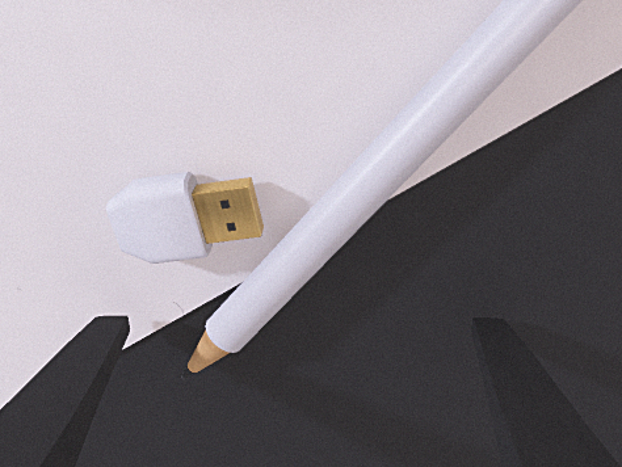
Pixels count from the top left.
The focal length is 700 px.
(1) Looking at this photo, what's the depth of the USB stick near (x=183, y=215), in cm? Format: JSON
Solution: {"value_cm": 14.4}
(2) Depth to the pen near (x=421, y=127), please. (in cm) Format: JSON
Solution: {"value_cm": 12.9}
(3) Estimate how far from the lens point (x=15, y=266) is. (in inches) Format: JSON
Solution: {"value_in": 6.4}
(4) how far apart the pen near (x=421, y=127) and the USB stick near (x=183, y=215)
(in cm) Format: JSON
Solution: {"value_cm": 5.1}
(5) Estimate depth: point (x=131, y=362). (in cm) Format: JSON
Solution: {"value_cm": 17.6}
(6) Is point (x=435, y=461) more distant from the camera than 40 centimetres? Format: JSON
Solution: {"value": false}
